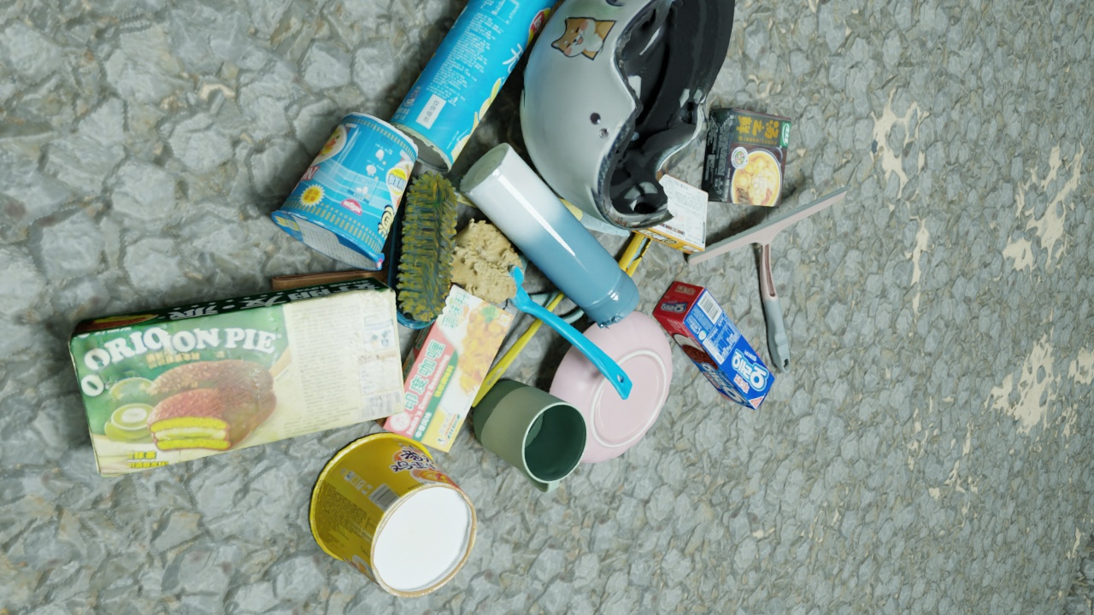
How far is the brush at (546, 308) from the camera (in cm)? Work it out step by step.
Edges: (475, 230), (475, 406)
Real span across the line of sight ≈ 17.6 cm
Span in pixels = 406 − 230 = 176 px
Focal length ≈ 780 px
Depth = focal length × real span ÷ span in pixels = 780 × 17.6 ÷ 176 = 78.0 cm
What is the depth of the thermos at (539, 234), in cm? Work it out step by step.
Edges: (477, 161), (630, 313)
Real span across the line of sight ≈ 21.6 cm
Span in pixels = √((630 − 477)² + (313 − 161)²) = 216 px
Depth = focal length × real span ÷ span in pixels = 780 × 21.6 ÷ 216 = 78.0 cm
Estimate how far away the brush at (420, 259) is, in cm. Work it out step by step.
Edges: (431, 170), (414, 328)
Real span across the line of sight ≈ 14.6 cm
Span in pixels = √((431 − 414)² + (328 − 170)²) = 159 px
Depth = focal length × real span ÷ span in pixels = 780 × 14.6 ÷ 159 = 71.6 cm
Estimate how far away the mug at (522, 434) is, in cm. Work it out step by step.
Edges: (485, 395), (578, 463)
Real span across the line of sight ≈ 12.1 cm
Span in pixels = √((578 − 485)² + (463 − 395)²) = 115 px
Depth = focal length × real span ÷ span in pixels = 780 × 12.1 ÷ 115 = 82.1 cm
